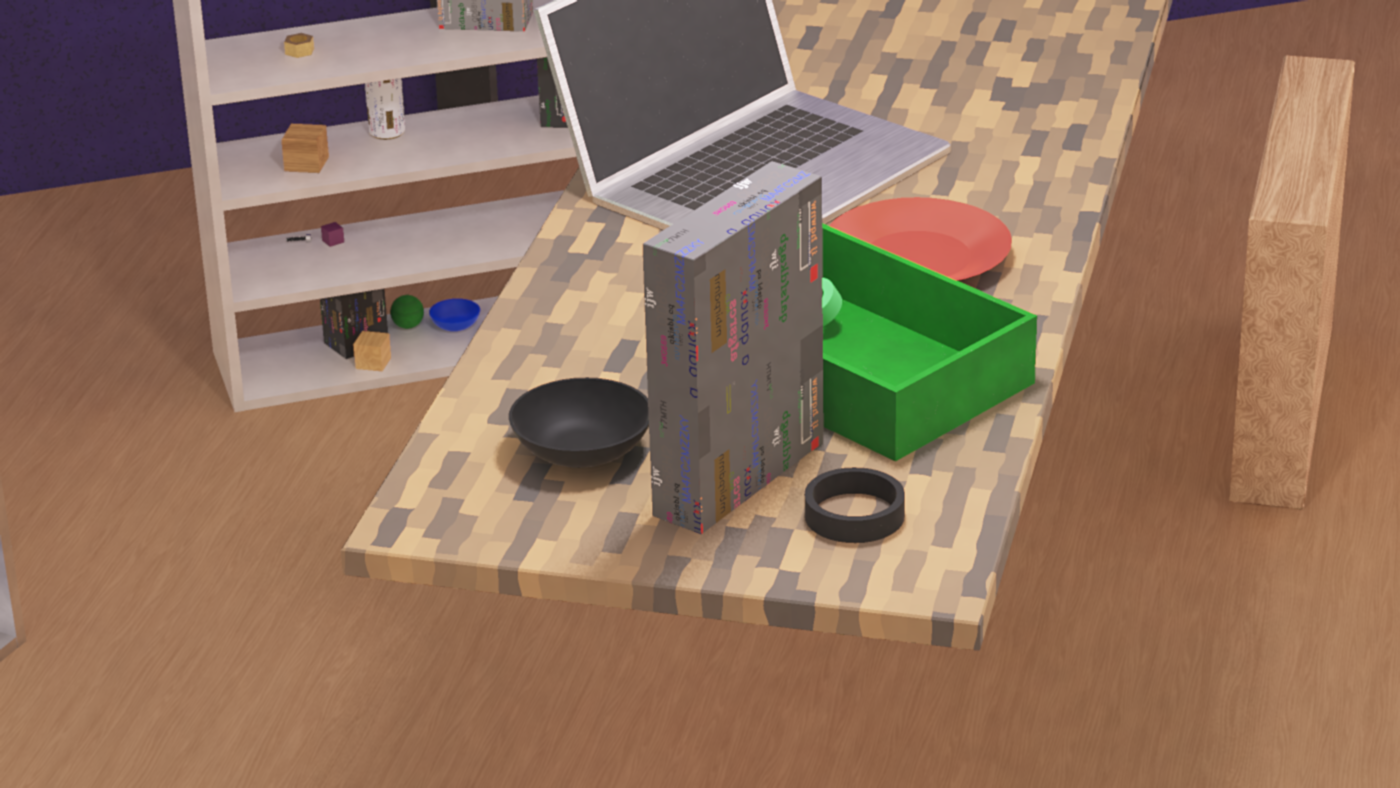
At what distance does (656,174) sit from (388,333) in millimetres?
1504

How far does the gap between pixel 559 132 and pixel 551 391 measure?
1752mm

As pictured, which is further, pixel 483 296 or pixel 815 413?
pixel 483 296

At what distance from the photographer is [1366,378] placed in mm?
4774

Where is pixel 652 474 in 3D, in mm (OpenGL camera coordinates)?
(-43, -73, -2898)

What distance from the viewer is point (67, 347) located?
4949 millimetres

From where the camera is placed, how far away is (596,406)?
10.043ft

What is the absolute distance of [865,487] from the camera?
294.2 centimetres

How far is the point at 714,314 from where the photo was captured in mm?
2804

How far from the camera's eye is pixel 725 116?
3.601 m

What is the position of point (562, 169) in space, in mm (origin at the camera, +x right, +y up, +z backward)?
(-233, 380, -5444)

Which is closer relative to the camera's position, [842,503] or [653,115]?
[842,503]

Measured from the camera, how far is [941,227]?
3386mm

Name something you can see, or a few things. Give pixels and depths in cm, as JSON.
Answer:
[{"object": "bowl", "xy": [580, 420], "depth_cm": 305.8}, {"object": "box", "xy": [734, 344], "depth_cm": 284.6}]

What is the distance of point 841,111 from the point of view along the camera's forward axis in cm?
362.7

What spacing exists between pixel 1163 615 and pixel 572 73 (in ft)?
4.185

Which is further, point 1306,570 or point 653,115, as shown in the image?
point 1306,570

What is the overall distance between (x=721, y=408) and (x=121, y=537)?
5.986ft
